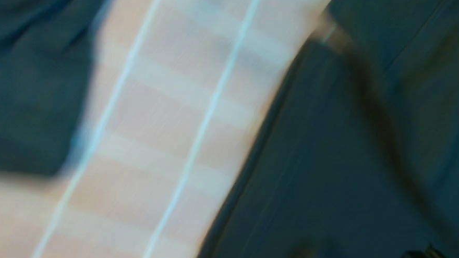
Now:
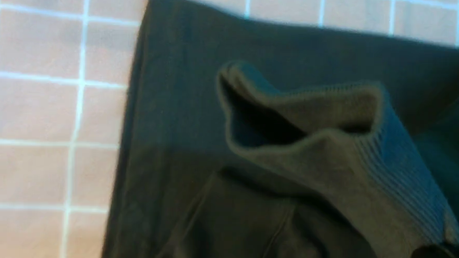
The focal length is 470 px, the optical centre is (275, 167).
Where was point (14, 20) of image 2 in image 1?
[162, 19]
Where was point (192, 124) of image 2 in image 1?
[309, 178]
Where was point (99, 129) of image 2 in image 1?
[214, 156]
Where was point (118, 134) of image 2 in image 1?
[231, 167]
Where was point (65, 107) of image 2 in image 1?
[187, 124]
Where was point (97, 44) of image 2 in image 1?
[237, 69]
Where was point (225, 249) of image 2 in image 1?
out of view
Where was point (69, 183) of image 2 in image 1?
[168, 205]
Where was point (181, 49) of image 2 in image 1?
[318, 100]
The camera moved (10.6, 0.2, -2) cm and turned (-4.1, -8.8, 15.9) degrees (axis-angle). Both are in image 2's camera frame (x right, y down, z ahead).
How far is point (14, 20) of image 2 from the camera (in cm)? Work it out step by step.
Match in image 1: (162, 19)
Lens distortion: small
Without the rotation = (162, 19) rotated by (4.1, 8.8, -15.9) degrees = (194, 14)
Disparity in x = 194 - 14 = 180 px
Pixels from centre = 194 - 275 = -81 px
Depth = (focal length * move right - pixels from centre * move ahead) / disparity = (470 * 10.6 - (-81) * (-2)) / 180 = (4982 - 162) / 180 = 4820 / 180 = 26.8 cm
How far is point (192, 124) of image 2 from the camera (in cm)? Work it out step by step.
Match in image 1: (309, 178)
Lens distortion: small
Without the rotation = (309, 178) rotated by (4.1, 8.8, -15.9) degrees = (379, 124)
Disparity in x = 379 - 192 = 187 px
Pixels from centre = 379 - 275 = 104 px
Depth = (focal length * move right - pixels from centre * move ahead) / disparity = (470 * 10.6 - 104 * (-2)) / 187 = (4982 - (-208)) / 187 = 5190 / 187 = 27.8 cm
